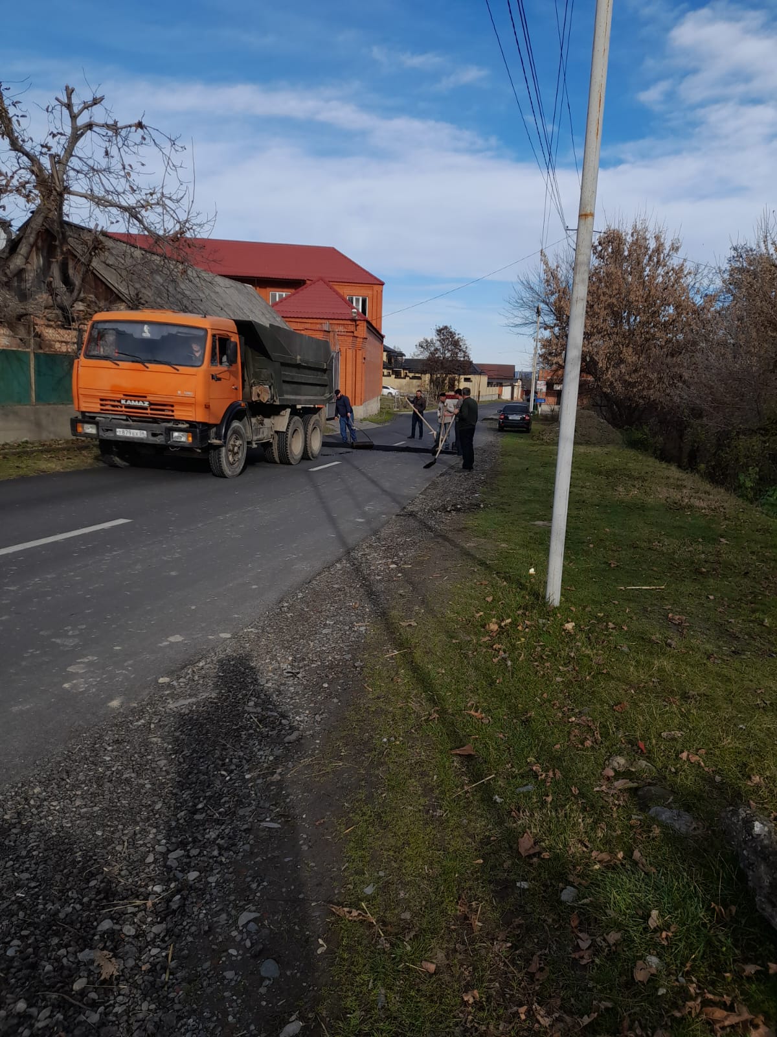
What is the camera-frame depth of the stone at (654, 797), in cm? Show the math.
Edge pixels: (637, 798), (671, 793)
Actual span across the view ≈ 16.0 cm
Span in pixels = √((671 - 637)² + (798 - 793)²) = 34 px
Focal length ≈ 680 px
Distance = focal length · actual span / span in pixels = 680 · 16.0 / 34 = 320.0 cm
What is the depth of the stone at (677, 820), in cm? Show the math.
Edge pixels: (650, 808), (699, 832)
Actual span across the view ≈ 24.0 cm
Span in pixels = √((699 - 650)² + (832 - 808)²) = 55 px
Distance = focal length · actual span / span in pixels = 680 · 24.0 / 55 = 296.7 cm
